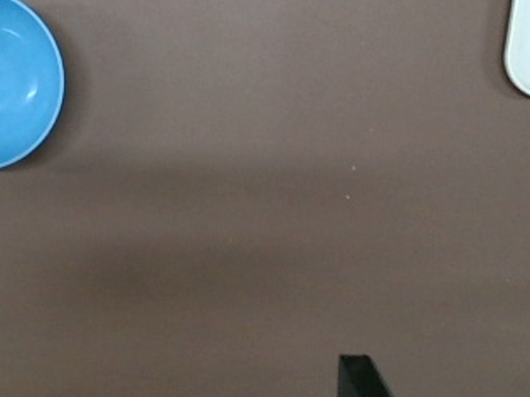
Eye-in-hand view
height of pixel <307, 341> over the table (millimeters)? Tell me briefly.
Measured up from the table, pixel <307, 341> is at 0 mm.
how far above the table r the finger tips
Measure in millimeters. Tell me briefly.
The tool tip's height over the table is 369 mm.
